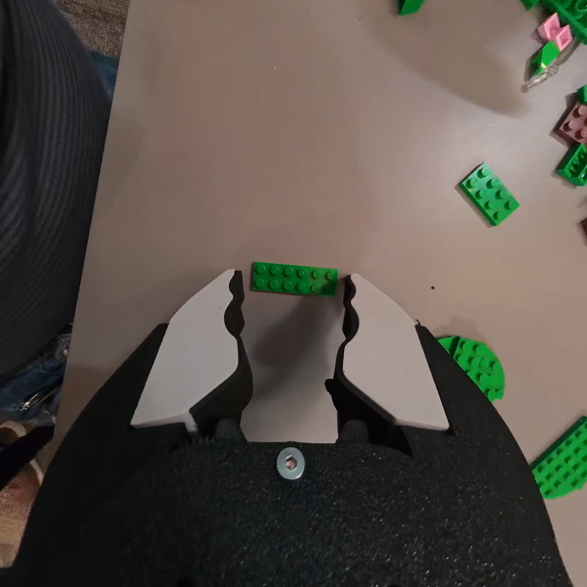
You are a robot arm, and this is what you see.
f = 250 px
Q: From where this photo was taken, how far away is the shorter green two-by-four plate at (489, 193) (millimeters)? Reply in plain English.
A: 138 millimeters or so.
Q: What's the 3D distance the flat green two-by-six lego plate at (294, 279) to the shorter green two-by-four plate at (489, 193) (millimeters)? Reply in plain English.
A: I'd say 119 millimeters.
Q: Tell me the distance from the viewpoint to the flat green two-by-six lego plate at (294, 279). [millimeters] Reply in plain English.
A: Depth: 143 millimeters.
Q: what depth is the grey tabletop at (286, 143) at
[millimeters] Reply in plain English.
A: Looks like 136 millimeters.
Q: Need the closer of the spot at pixel (223, 180) and the spot at pixel (25, 441) to the camera. Reply in plain English.
A: the spot at pixel (223, 180)
Q: If I drew a straight line from the grey tabletop at (286, 143) to the green rounded plate at (476, 365), how long would it be (millimeters)? Reply in plain English.
A: I get 168 millimeters.
Q: Can you estimate how far the spot at pixel (291, 348) is from the spot at pixel (25, 441) (millimeters)? Reply in plain English.
A: Roughly 500 millimeters.
